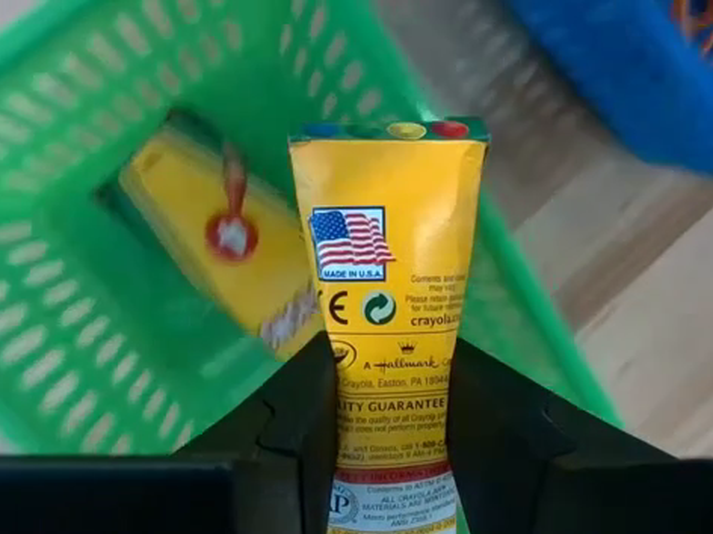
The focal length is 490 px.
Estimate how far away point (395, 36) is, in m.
0.15
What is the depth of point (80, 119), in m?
0.13
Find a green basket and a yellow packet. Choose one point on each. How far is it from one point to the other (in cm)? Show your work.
Green basket: at (101, 362), depth ≈ 14.8 cm
Yellow packet: at (236, 251), depth ≈ 14.7 cm
Difference across the image ≈ 5.3 cm
Depth difference = 14.8 − 14.7 = 0.1 cm
Distance = √(difference across the image² + depth difference²) = √(5.3² + 0.1²) = 5.3 cm
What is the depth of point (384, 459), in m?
0.09
